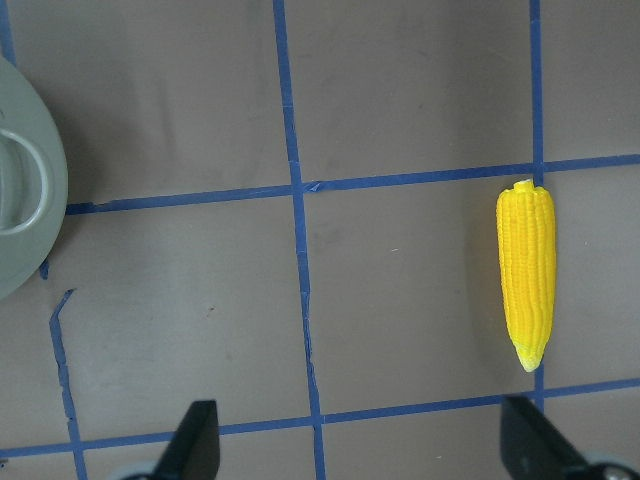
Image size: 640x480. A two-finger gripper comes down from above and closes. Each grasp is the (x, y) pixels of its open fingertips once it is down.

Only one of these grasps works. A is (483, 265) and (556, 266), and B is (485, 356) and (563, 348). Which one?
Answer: A

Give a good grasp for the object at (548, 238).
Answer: [[479, 278], [560, 264]]

